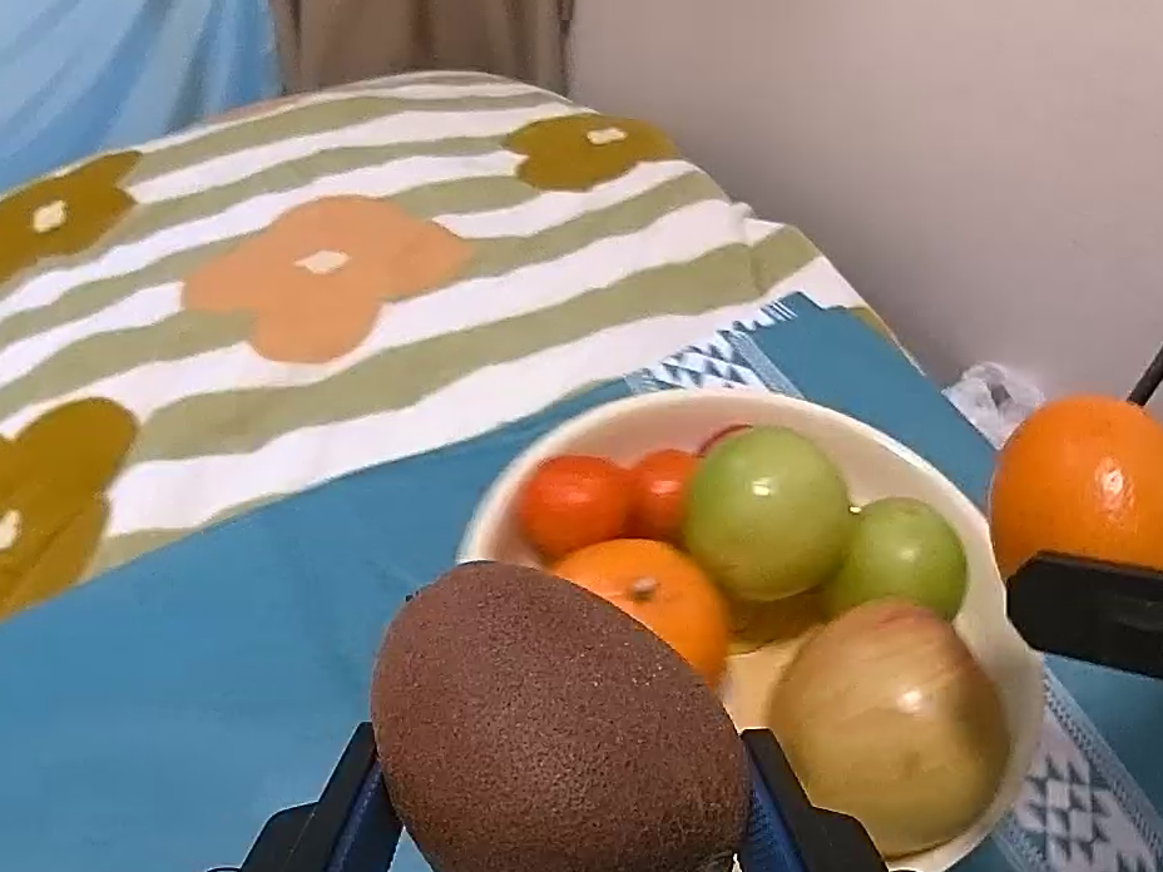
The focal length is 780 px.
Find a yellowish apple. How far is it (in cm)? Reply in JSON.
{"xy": [887, 727], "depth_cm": 17.1}
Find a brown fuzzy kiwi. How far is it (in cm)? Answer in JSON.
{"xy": [560, 757], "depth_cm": 9.2}
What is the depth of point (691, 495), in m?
0.235
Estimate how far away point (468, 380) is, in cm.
62.5
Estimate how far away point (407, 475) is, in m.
0.308
